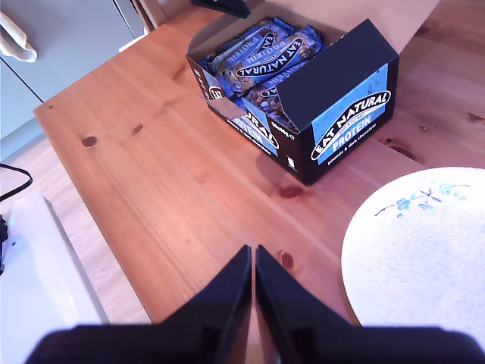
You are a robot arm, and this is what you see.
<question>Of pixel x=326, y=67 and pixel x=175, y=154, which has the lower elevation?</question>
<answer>Pixel x=175, y=154 is lower.</answer>
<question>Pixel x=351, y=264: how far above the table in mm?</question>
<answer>Its height is 21 millimeters.</answer>
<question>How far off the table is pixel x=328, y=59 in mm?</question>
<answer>It's 116 millimeters up.</answer>
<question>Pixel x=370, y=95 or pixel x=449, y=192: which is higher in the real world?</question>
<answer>It's pixel x=370, y=95.</answer>
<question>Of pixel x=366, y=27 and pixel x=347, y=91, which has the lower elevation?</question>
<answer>It's pixel x=347, y=91.</answer>
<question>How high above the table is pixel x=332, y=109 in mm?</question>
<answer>Its height is 88 millimeters.</answer>
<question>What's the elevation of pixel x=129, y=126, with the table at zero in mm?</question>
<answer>Its height is 0 millimeters.</answer>
